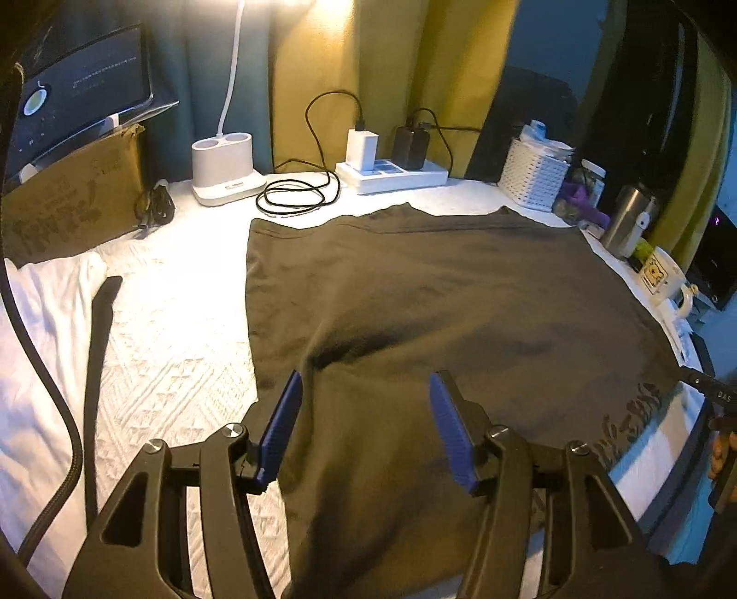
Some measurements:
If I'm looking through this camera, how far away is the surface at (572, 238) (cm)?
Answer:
I'd estimate 37.0 centimetres.
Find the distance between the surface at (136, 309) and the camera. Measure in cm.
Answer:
Somewhere near 18.8 centimetres.
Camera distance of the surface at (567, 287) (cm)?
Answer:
29.1 centimetres, roughly.
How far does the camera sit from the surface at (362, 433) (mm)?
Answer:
148 millimetres.
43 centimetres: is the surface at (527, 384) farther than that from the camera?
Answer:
Nope.
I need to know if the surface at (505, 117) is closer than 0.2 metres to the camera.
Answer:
Nope.
